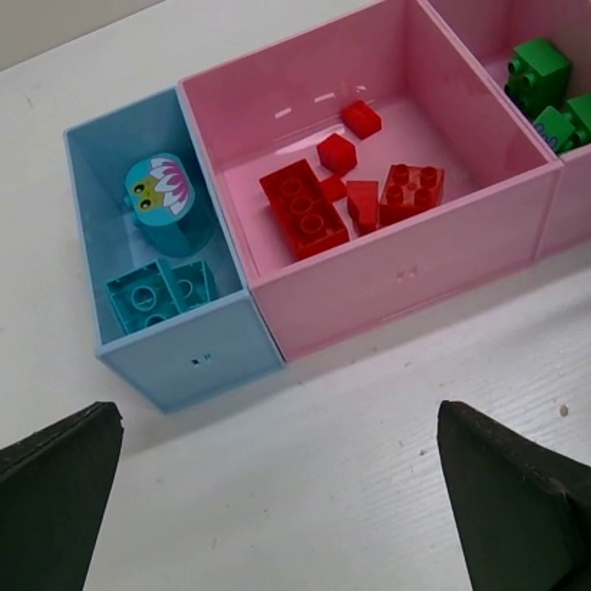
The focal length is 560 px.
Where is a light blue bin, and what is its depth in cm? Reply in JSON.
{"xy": [214, 347], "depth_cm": 27.2}
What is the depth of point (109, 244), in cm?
32.6
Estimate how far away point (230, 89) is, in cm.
34.2
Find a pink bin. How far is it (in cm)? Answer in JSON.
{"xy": [261, 108], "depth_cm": 35.9}
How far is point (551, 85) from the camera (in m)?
0.332
